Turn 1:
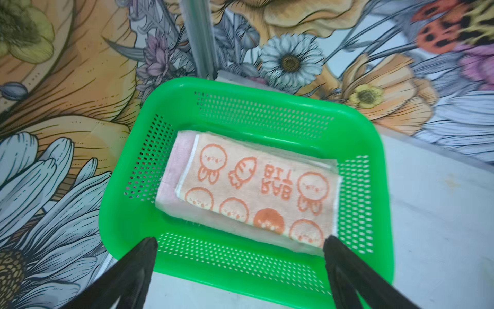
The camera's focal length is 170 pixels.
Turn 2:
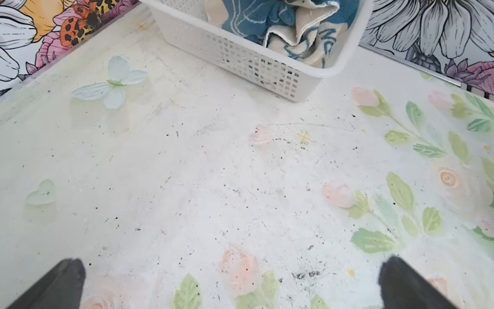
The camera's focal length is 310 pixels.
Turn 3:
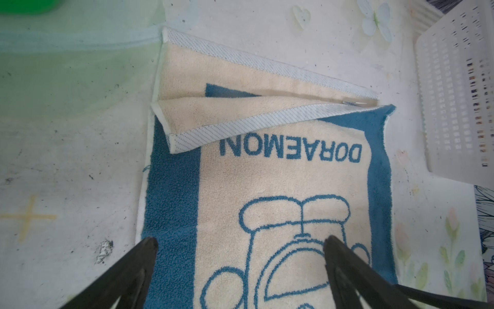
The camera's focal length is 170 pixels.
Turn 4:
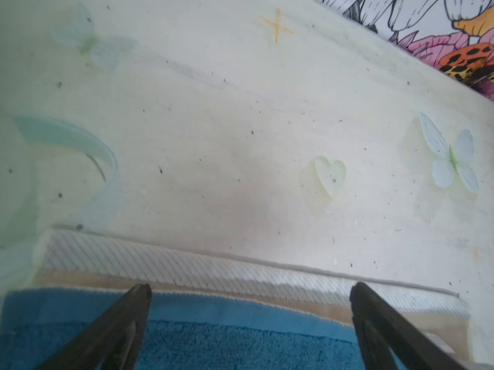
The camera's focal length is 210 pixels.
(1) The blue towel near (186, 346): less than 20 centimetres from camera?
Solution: Yes
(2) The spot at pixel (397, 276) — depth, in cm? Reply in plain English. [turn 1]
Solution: 28.5 centimetres, roughly.
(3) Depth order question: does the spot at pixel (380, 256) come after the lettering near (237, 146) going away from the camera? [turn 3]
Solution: Yes
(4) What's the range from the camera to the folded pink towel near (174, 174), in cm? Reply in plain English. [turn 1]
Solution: Roughly 30.4 centimetres.
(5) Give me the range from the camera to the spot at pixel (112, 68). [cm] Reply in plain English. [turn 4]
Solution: Maybe 13.5 centimetres.
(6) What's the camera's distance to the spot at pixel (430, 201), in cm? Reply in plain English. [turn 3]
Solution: I'd say 34.1 centimetres.
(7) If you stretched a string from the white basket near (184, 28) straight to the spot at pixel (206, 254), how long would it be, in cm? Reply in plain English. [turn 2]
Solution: 31.0 centimetres
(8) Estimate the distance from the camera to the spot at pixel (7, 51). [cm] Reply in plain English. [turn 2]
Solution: 44.6 centimetres, roughly.
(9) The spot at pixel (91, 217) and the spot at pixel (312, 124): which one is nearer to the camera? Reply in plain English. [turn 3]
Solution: The spot at pixel (91, 217) is nearer.
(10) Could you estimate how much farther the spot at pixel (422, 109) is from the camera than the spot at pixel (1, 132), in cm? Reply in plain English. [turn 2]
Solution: The spot at pixel (422, 109) is 9.9 centimetres farther back.
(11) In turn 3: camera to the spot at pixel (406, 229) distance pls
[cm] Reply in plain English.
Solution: Maybe 30.6 centimetres.
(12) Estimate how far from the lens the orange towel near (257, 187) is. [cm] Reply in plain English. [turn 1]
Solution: It's 29.8 centimetres away.
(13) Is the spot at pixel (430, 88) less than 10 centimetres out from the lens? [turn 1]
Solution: No
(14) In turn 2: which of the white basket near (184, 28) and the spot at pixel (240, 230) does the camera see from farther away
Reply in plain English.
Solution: The farther one is the white basket near (184, 28).
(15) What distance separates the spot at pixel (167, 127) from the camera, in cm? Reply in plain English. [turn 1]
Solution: Maybe 31.9 centimetres.
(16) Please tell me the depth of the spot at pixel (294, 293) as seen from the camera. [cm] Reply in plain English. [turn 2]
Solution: The depth is 36.3 centimetres.
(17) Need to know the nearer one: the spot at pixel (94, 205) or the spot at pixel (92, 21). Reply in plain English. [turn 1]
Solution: That's the spot at pixel (92, 21).
